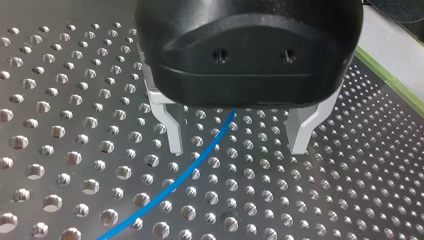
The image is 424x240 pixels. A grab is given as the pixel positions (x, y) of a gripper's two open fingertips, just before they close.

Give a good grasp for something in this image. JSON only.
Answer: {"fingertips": [[191, 127], [237, 159]]}

